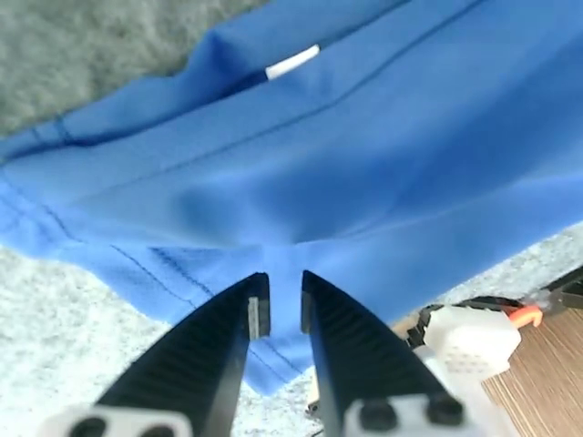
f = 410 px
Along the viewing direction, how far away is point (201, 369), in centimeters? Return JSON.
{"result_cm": 9.0}
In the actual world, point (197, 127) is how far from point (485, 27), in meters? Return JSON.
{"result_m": 0.083}
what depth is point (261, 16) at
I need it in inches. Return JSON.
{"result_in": 3.8}
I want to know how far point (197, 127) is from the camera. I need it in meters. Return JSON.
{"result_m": 0.110}
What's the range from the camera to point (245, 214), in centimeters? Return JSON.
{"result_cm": 13.5}
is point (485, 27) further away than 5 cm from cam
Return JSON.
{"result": true}
